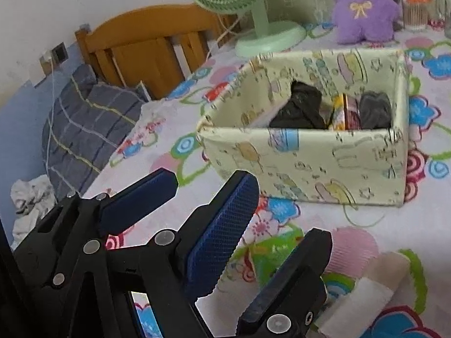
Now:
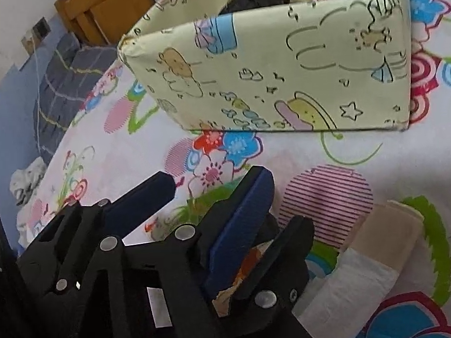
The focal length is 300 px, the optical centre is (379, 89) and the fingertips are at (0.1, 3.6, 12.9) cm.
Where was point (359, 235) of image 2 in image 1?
[368, 269]
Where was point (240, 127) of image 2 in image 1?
[283, 196]
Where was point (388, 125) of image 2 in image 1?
[389, 203]
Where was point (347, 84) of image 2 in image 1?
[366, 177]
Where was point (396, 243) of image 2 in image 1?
[393, 274]
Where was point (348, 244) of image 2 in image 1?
[362, 275]
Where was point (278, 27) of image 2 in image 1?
[328, 144]
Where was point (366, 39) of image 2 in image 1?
[381, 154]
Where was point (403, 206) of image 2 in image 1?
[397, 254]
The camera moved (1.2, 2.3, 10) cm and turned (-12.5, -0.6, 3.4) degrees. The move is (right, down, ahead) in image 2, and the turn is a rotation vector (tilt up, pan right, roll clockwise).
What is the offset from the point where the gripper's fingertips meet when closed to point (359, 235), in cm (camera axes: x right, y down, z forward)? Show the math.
Same point in image 1: (368, 269)
Lens distortion: too large to triangulate
Depth ≈ 13.5 cm
Right of the camera ≈ -1.0 cm
Down from the camera ≈ 7.2 cm
Offset = (right, down, depth) − fingertips = (-1.0, 7.2, 13.5) − (0.1, 3.6, 12.9) = (-1.1, 3.6, 0.6) cm
Between the fingers? no
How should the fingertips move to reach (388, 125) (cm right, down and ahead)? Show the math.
Same point in image 1: (389, 203)
Lens distortion: small
With the camera's turn undone = (389, 203) rotated by (12.5, 0.6, -3.4) degrees = (396, 132)
Parallax in x = 396 − 388 = 8 px, too small to triangulate
Depth ≈ 18.6 cm
Right of the camera = (x − centre x) × depth / focal length = (388 − 379) × 18.6 / 300 = 0.6 cm
Down from the camera = (y − centre y) × depth / focal length = (125 − 89) × 18.6 / 300 = 2.2 cm
Offset = (right, down, depth) − fingertips = (0.6, 2.2, 18.6) − (0.1, 3.6, 12.9) = (0.5, -1.4, 5.7) cm
Between the fingers? no
